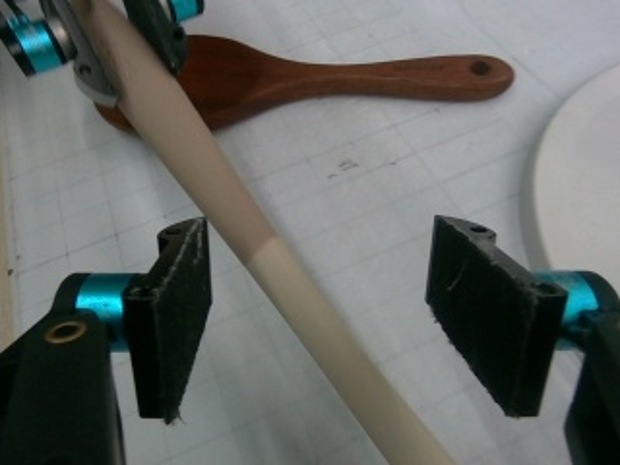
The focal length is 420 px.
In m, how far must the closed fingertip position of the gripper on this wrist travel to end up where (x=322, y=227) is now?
0.07

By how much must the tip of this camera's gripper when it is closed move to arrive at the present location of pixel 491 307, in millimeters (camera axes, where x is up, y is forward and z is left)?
(-8, -31, -34)

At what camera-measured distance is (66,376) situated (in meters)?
0.05

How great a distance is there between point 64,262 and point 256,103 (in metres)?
0.12

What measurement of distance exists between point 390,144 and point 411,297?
3.07 inches

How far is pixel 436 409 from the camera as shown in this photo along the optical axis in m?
0.15

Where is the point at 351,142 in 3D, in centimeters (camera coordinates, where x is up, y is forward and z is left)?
(4.4, 20.8, -2.0)

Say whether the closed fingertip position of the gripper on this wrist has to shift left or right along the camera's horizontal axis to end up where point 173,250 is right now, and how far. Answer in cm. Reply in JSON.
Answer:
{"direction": "left", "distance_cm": 2.7}

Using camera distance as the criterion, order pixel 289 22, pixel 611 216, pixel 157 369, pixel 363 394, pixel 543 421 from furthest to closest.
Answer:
pixel 289 22
pixel 611 216
pixel 543 421
pixel 363 394
pixel 157 369

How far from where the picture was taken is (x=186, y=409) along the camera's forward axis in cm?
15.1

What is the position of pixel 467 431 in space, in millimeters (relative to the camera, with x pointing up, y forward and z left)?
(-67, 145, -53)

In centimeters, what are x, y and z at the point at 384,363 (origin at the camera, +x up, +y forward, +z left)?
(-4.8, 15.7, -2.7)

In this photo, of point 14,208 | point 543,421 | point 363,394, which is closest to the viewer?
point 363,394

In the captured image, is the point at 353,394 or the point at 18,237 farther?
the point at 18,237

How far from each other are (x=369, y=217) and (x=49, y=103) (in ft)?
0.64

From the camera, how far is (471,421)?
147mm

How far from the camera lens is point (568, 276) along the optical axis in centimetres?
8.2

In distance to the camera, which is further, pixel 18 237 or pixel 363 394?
pixel 18 237

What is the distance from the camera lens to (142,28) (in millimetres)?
145

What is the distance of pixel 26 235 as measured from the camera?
19.0 centimetres

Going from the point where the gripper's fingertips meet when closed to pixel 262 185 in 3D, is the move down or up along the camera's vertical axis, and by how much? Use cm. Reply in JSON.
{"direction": "up", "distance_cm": 2.9}

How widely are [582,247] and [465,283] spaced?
10.1 cm

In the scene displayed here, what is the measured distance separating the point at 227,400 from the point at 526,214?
140 mm

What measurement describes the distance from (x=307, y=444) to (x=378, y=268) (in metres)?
0.07

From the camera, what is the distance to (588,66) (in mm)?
226

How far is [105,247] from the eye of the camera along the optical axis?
185 millimetres

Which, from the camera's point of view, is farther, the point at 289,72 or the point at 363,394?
the point at 289,72
